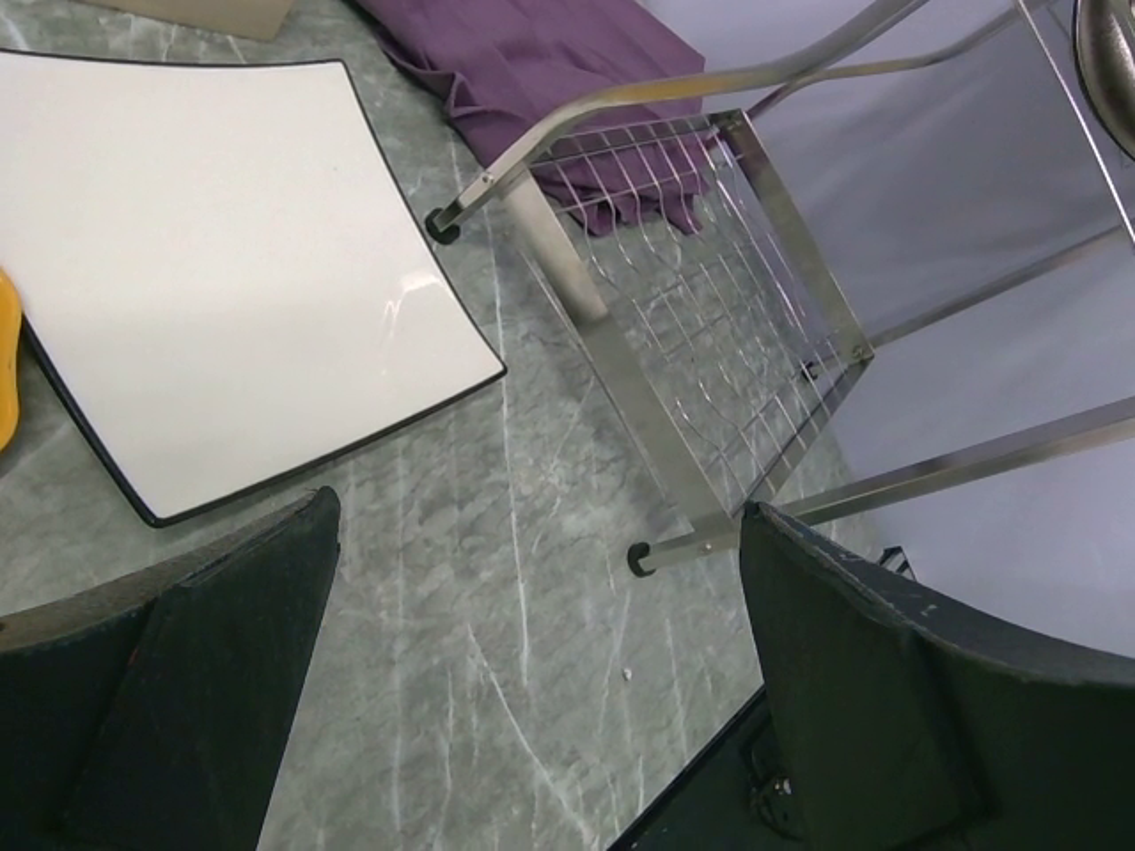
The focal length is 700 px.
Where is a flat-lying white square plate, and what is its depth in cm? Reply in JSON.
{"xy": [242, 309], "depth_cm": 33.1}
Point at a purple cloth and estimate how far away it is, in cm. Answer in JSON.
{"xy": [502, 61], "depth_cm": 49.5}
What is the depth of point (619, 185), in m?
0.559
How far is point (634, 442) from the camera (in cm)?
51.3
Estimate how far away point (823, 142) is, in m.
0.711
